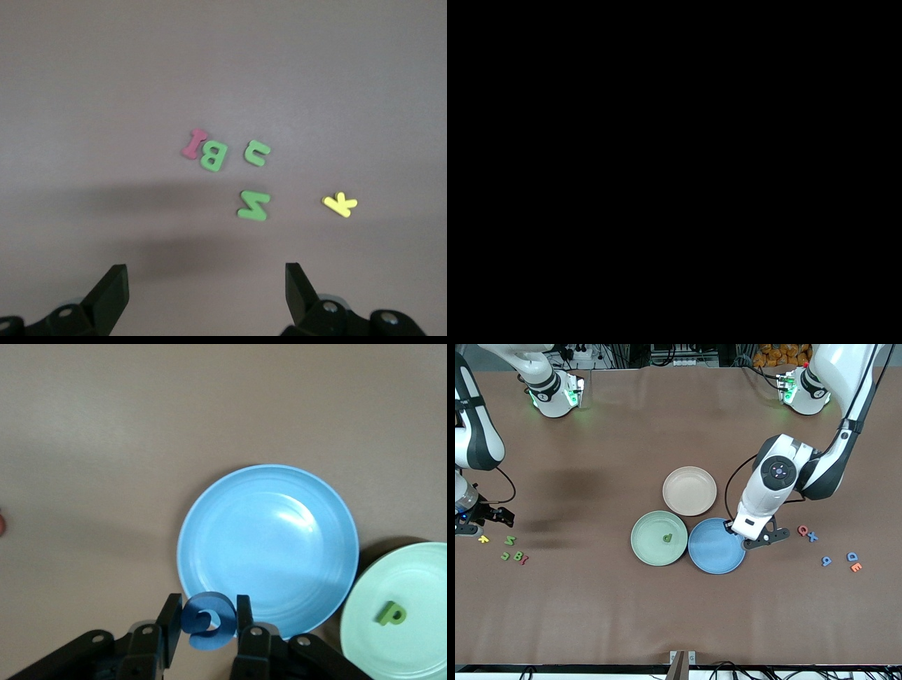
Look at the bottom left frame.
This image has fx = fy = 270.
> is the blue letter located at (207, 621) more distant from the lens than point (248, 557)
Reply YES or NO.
NO
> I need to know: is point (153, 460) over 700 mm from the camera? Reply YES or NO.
NO
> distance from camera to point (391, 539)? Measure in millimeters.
around 321 mm
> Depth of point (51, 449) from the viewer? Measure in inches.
around 11.7 in
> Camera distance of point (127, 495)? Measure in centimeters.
around 30.5 cm
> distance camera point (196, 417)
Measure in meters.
around 0.297 m
